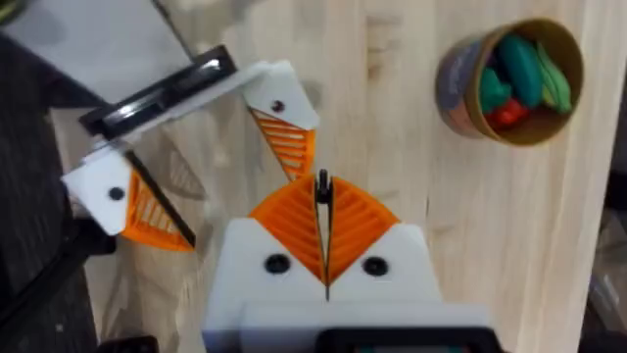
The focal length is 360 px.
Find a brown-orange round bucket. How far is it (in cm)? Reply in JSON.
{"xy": [462, 65], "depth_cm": 41.0}
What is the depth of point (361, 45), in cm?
44.1
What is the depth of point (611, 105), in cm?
54.6
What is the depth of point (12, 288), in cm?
124.1
